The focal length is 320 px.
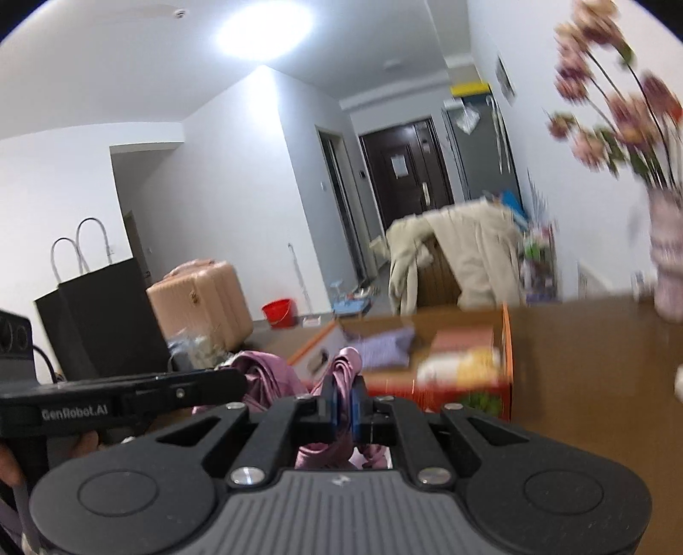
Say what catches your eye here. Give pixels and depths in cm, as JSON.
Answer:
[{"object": "black bag", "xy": [98, 316], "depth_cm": 47.0}]

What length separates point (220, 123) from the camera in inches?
109.34

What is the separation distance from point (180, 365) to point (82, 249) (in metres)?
2.33

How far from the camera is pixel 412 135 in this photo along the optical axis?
13.388ft

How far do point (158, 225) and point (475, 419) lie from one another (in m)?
4.48

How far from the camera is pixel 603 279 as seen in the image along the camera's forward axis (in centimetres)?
89.4

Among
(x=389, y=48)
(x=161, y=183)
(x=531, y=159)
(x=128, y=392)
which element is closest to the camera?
(x=128, y=392)

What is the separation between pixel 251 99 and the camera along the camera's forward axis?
257.0 centimetres

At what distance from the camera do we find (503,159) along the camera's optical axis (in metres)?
2.40

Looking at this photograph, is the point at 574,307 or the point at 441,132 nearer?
the point at 574,307

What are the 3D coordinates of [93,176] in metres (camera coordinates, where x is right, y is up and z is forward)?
(-2.289, 1.214, 2.045)

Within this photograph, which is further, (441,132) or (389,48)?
(441,132)

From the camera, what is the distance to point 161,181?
334.9 centimetres

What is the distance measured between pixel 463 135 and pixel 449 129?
14.2 centimetres

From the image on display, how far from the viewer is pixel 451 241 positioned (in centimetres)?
111.0

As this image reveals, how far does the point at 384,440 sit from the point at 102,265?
301.3 cm

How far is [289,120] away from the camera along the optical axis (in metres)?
2.72

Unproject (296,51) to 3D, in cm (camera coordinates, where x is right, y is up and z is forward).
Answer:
(-44.4, 244.5, 226.0)
